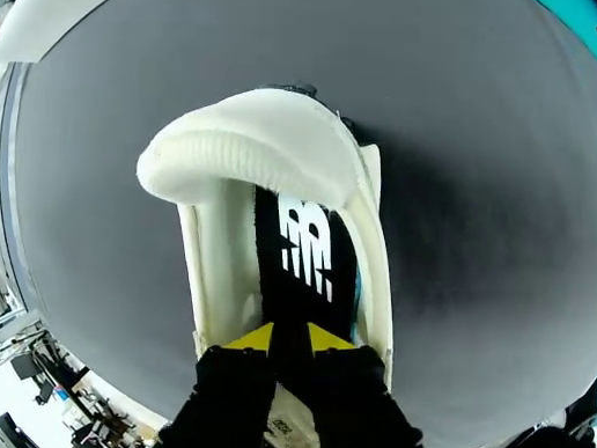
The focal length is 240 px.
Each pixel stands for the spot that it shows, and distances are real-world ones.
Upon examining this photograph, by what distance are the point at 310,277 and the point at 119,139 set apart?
0.674ft

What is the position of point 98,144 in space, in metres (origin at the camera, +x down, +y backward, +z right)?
(-0.084, -0.174, -0.199)

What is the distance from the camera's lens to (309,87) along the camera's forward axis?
0.138 metres

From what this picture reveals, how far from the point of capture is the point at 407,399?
7.32 inches

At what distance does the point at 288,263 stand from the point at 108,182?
200 mm

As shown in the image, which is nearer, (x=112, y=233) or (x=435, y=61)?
(x=435, y=61)

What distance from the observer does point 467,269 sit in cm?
14.8

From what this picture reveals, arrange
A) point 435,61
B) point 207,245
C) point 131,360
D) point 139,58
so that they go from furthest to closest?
point 131,360, point 139,58, point 435,61, point 207,245

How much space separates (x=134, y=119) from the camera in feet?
0.531

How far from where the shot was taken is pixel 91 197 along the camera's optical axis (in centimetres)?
19.0

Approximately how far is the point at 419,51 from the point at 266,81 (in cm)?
10.8

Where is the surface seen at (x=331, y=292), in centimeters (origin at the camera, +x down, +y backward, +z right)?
(3.3, -11.2, 1.6)

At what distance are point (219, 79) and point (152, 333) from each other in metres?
0.263

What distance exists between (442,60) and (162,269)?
27.8 centimetres

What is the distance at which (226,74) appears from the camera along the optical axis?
14.3cm

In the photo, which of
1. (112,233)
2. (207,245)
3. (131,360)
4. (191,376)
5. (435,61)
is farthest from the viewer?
(131,360)

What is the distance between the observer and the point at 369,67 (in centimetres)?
12.9

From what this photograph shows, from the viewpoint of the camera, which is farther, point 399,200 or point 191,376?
point 191,376

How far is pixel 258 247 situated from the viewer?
122mm

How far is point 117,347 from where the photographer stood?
25.0 cm

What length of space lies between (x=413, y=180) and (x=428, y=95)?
0.059 meters

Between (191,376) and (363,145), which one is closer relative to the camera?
(363,145)

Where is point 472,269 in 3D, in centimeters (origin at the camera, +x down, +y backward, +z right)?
(3.2, -14.8, 13.2)
